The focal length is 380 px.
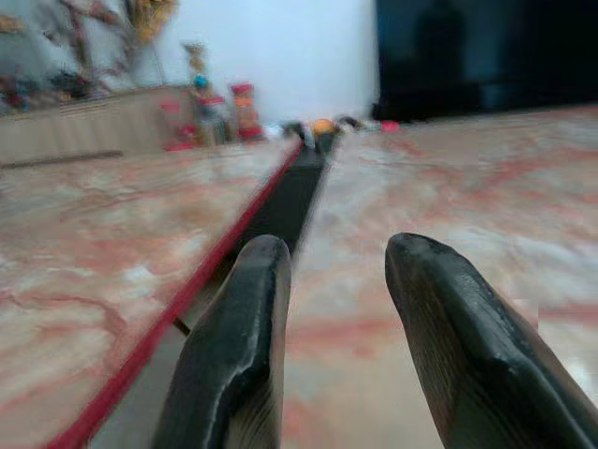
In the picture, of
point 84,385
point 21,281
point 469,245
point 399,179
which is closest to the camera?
point 84,385

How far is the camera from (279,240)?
9.6 centimetres

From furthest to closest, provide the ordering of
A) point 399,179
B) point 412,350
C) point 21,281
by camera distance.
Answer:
point 399,179
point 21,281
point 412,350

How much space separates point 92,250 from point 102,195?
0.306 metres

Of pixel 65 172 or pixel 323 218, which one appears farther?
pixel 65 172

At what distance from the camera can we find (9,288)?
0.409m

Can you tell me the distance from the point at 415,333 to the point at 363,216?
1.245 feet

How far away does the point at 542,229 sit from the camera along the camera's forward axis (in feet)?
1.184

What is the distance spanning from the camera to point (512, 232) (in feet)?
1.201

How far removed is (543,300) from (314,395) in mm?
178

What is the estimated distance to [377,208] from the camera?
478 mm

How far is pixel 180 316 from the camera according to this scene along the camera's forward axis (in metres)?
0.351

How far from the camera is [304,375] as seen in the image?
9.30 inches

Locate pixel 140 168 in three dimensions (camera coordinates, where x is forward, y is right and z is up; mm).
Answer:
(921, -386, 123)

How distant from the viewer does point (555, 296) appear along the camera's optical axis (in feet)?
0.882

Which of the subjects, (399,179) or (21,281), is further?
(399,179)

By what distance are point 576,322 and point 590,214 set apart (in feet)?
0.622

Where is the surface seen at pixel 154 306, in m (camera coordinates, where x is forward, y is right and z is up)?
(0.337, -0.129, -0.078)

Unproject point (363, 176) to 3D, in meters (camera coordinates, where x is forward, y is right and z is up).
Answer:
(0.618, 0.108, 0.070)

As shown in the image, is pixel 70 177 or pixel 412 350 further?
pixel 70 177

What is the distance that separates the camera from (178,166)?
885mm

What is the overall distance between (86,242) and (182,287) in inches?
8.93

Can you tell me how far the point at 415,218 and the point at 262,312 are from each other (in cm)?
39.4
